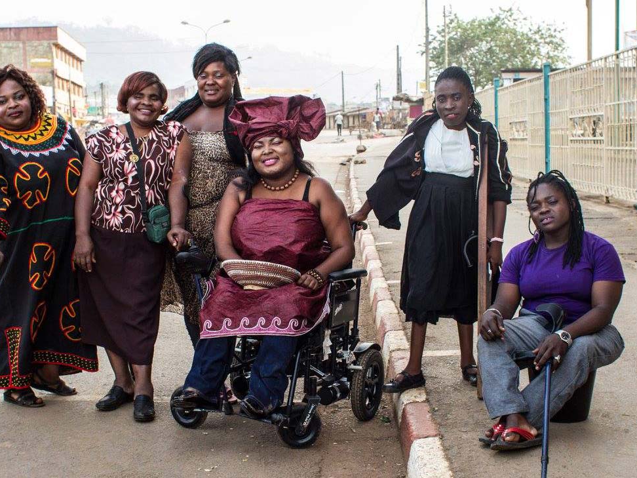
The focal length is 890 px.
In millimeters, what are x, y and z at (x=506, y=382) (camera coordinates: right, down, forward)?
(802, 611, 3825)

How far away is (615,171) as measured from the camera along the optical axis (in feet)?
43.5

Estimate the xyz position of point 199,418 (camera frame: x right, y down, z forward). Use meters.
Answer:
(-0.61, 0.91, 4.56)

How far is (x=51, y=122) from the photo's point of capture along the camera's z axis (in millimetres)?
5119

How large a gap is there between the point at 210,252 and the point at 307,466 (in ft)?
4.75

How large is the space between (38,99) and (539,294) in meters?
2.96

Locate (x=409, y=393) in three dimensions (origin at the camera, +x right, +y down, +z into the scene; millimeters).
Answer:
(473, 807, 4675)

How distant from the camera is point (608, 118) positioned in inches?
532

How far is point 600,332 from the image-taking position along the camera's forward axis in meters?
3.94

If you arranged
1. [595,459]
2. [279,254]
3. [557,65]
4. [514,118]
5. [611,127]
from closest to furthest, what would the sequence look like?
[595,459] < [279,254] < [611,127] < [514,118] < [557,65]

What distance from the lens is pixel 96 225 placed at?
4.90m

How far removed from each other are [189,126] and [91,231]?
860 mm

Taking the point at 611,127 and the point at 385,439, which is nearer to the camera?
the point at 385,439

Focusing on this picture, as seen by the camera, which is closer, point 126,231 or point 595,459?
point 595,459

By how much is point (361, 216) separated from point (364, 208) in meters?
0.08

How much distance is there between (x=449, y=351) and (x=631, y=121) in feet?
26.3

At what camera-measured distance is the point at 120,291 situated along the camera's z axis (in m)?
4.91

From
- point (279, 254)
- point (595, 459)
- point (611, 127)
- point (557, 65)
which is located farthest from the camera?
point (557, 65)

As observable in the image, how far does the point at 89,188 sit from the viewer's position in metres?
4.86

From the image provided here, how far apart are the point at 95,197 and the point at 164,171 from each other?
1.33 feet

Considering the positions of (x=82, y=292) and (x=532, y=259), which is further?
(x=82, y=292)

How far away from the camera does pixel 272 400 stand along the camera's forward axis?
162 inches

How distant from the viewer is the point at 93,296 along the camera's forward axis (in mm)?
4986
